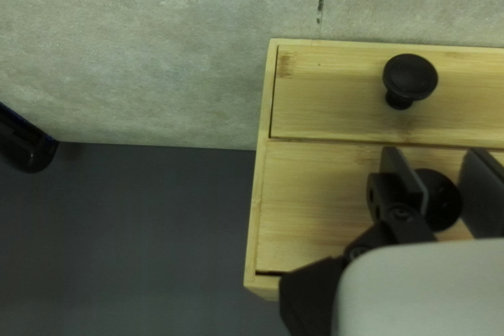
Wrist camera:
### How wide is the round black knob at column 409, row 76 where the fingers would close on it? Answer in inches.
1.1in.

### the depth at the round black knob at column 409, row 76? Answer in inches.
7.6in.

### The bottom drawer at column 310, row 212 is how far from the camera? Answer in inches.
7.2in.

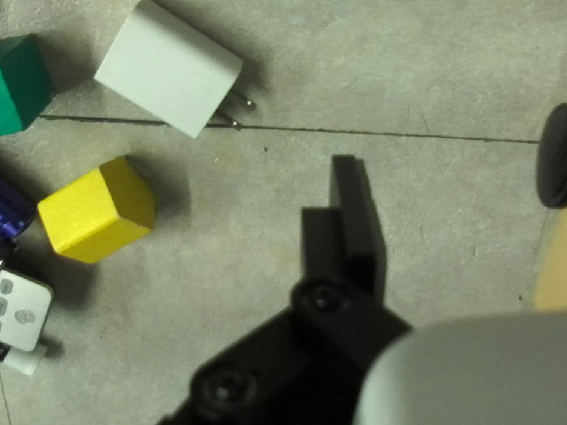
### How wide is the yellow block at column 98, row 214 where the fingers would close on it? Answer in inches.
2.1in.

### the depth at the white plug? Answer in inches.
11.0in.

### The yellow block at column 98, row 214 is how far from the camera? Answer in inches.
11.8in.

